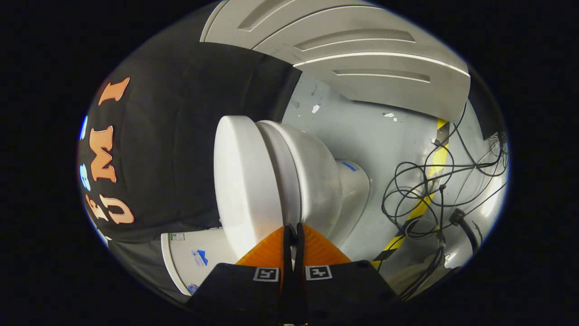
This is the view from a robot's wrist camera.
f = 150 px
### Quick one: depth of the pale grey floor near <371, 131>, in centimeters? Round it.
approx. 51 cm

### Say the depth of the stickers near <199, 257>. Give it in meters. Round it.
approx. 0.33 m

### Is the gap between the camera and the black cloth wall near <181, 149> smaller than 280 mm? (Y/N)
N

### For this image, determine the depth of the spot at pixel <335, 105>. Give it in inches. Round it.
approx. 24 in

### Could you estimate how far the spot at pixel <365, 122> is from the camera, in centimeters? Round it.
approx. 52 cm

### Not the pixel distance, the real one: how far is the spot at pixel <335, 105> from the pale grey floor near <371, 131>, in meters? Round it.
approx. 0.22 m

